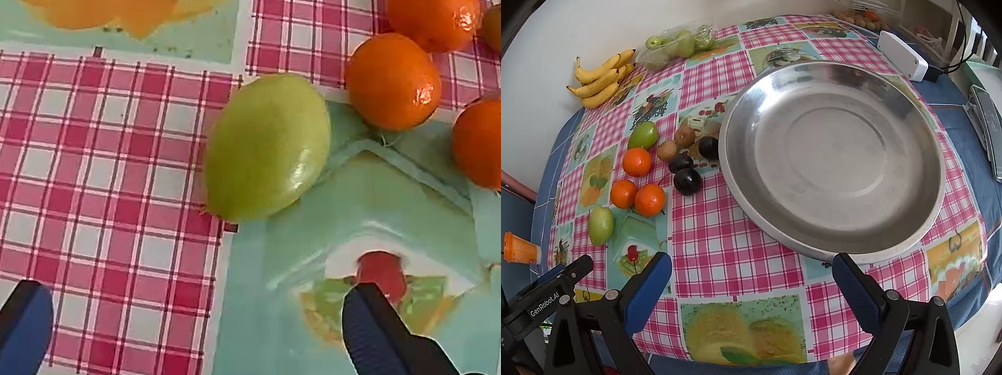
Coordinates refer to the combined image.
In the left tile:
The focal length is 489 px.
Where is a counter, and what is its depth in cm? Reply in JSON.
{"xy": [106, 137], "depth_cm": 18.9}
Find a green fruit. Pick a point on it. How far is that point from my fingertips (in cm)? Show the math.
Where the fingertips would meet: at (192, 282), depth ≈ 13.1 cm
Green fruit: at (266, 147), depth ≈ 15.3 cm
Ahead = object depth - fingertip depth = 15.3 - 13.1 = 2.2 cm
Right of the fingertips ≈ 2.3 cm
Down from the fingertips ≈ -3.7 cm
Straight-line distance = sqrt(ahead^2 + right^2 + down^2) = sqrt(2.2^2 + 2.3^2 + (-3.7)^2) = 4.9 cm
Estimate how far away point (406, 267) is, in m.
0.169
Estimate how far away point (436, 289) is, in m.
0.166
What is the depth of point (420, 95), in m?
0.162
